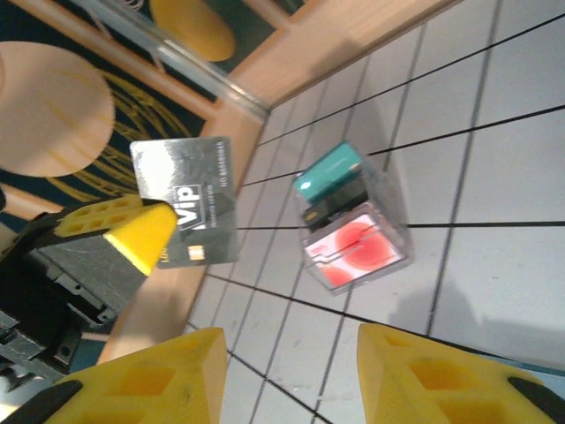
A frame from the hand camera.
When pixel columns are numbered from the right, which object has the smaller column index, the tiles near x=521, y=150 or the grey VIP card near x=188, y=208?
The tiles.
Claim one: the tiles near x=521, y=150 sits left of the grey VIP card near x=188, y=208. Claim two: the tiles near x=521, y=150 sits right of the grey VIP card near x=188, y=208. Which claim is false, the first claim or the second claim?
The first claim.
